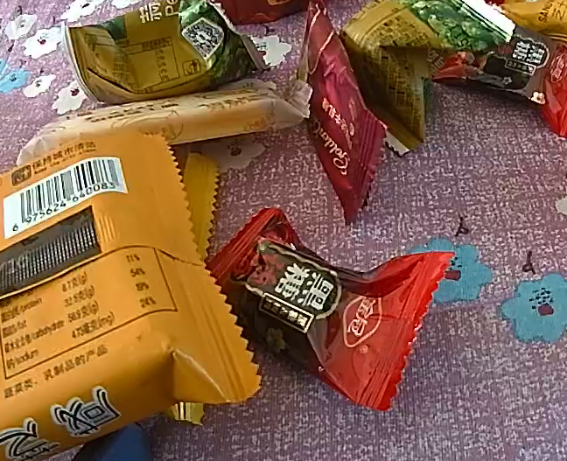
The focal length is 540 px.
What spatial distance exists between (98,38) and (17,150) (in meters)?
0.063

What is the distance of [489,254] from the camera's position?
135mm

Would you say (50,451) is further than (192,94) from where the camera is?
No

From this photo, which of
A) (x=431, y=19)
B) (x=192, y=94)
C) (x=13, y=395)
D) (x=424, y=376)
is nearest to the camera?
(x=13, y=395)

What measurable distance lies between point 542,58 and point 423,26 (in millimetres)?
46

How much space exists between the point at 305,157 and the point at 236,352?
8.4 cm

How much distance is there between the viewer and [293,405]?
117 mm

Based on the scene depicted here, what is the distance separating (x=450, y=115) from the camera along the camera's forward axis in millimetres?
171

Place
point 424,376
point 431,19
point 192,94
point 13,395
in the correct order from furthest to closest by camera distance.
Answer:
point 192,94 > point 431,19 > point 424,376 > point 13,395

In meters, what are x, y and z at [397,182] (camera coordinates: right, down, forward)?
(0.033, -0.014, 0.155)

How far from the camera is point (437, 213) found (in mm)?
146

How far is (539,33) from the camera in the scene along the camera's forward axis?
163mm

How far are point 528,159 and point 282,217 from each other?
0.079 metres

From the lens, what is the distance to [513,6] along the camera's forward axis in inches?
7.06

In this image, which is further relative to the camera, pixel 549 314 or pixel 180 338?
pixel 549 314

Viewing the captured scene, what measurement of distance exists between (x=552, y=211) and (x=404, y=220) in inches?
1.73

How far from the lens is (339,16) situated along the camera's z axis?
0.212m

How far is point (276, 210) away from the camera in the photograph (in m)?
0.145

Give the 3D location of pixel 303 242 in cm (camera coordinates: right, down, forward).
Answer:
(0.5, 0.3, 14.6)

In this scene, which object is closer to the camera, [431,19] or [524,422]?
[524,422]

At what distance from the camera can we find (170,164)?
0.447 ft

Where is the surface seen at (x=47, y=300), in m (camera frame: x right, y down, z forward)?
(-0.047, 0.013, 0.098)

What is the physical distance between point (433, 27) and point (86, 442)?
14.0 centimetres
